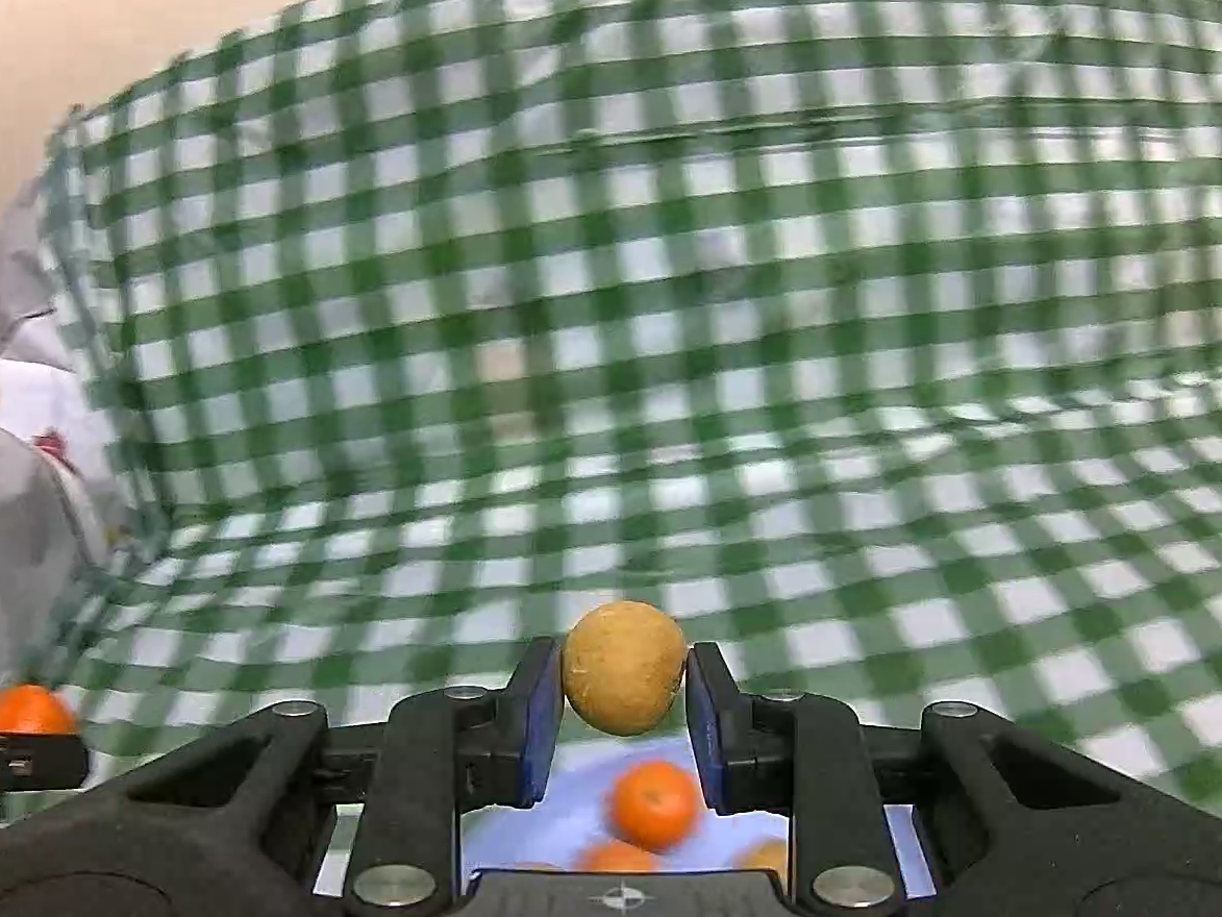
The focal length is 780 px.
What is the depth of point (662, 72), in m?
0.542
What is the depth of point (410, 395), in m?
0.611
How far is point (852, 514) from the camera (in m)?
0.480
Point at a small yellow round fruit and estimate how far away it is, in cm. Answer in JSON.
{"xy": [623, 654], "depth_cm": 13.6}
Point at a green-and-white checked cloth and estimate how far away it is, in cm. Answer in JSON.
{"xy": [924, 306], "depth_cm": 57.4}
